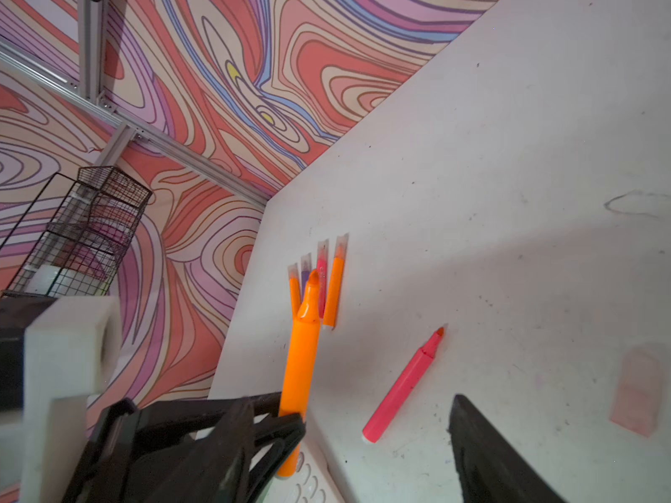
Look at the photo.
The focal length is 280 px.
Is the sign of range_to(the orange pen @ (331,311)) minus range_to(the pink pen @ (420,362)) negative or positive?
(a) positive (b) negative
(a)
Does the pink pen @ (420,362) fall short of being as far from the camera as the orange pen @ (331,311)?
(a) no (b) yes
(b)
Should a hand pushing the pink pen @ (420,362) toward the gripper rest on its right side, camera's view?
(a) yes (b) no
(a)
